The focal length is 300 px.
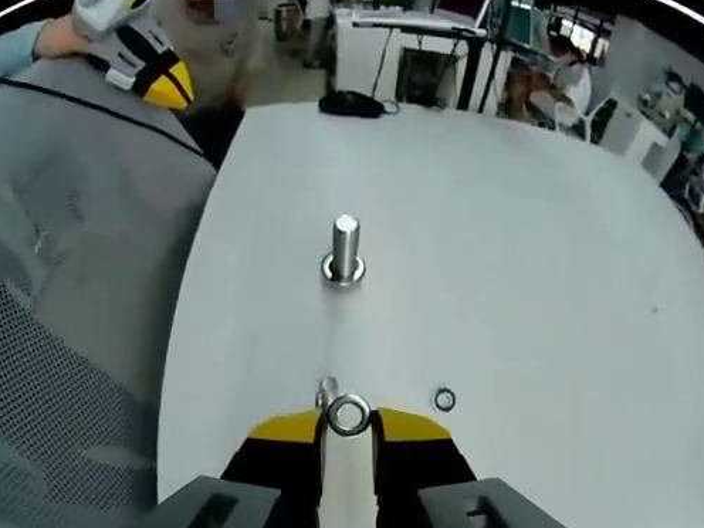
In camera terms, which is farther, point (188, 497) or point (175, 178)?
point (175, 178)

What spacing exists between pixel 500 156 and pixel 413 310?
34.4cm

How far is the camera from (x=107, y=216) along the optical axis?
21.3 centimetres

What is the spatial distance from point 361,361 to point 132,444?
20.9 cm

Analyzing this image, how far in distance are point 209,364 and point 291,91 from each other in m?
2.770

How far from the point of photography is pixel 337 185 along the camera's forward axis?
1.151 ft

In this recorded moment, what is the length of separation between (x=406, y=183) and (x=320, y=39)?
11.183 feet

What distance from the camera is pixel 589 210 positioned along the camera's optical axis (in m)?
0.378

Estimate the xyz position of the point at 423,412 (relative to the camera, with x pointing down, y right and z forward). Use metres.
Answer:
(0.108, 0.054, 0.198)

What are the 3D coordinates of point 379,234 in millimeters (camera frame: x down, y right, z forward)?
(-29, 28, 303)

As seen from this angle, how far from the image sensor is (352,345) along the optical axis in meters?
0.229

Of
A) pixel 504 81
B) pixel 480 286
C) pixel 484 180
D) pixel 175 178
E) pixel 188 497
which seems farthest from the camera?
pixel 504 81

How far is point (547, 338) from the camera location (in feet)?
0.781

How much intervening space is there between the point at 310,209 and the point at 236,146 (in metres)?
0.194

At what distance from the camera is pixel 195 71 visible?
60.6 centimetres

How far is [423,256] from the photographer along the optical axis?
290 millimetres

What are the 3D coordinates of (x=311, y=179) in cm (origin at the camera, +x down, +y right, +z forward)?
(-10.3, -4.8, 35.6)

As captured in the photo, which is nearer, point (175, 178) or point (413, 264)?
point (413, 264)

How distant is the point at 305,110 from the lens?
0.495 metres

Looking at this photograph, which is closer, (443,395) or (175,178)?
(443,395)

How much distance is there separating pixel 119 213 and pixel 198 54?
64.6cm

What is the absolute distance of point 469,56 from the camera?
25.22 inches

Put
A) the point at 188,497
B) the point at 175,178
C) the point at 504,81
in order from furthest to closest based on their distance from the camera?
the point at 504,81, the point at 175,178, the point at 188,497
